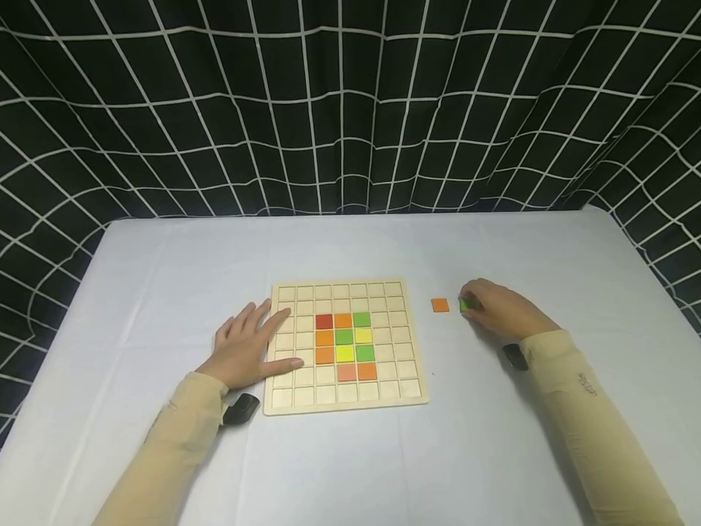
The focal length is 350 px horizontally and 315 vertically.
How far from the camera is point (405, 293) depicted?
578 millimetres

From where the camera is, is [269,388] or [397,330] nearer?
[269,388]

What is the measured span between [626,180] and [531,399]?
0.532 metres

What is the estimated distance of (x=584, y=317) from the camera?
563 mm

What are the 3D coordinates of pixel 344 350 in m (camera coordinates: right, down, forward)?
(-0.009, 0.144, 0.513)

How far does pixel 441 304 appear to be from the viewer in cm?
56.7

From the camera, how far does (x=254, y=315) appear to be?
0.536 metres

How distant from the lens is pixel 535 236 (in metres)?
0.662

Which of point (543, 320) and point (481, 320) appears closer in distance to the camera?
point (543, 320)

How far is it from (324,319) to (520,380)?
0.993 ft

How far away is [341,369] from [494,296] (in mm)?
245

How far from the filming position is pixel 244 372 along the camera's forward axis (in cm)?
45.4

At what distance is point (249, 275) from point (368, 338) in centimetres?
23.2

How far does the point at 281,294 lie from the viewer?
57.1 centimetres

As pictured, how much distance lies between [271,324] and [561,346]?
39.2 cm

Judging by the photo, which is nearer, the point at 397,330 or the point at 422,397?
the point at 422,397

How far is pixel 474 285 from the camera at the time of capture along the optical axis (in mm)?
521

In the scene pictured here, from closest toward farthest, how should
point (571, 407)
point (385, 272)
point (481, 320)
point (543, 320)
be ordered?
point (571, 407)
point (543, 320)
point (481, 320)
point (385, 272)

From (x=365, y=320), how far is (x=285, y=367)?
14.1 cm

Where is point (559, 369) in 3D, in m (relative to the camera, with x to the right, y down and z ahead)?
(0.246, 0.140, 0.397)

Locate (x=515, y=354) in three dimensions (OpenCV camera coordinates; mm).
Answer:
(234, 144, 482)

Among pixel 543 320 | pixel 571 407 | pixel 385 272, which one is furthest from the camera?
pixel 385 272

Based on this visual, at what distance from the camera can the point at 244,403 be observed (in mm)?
447
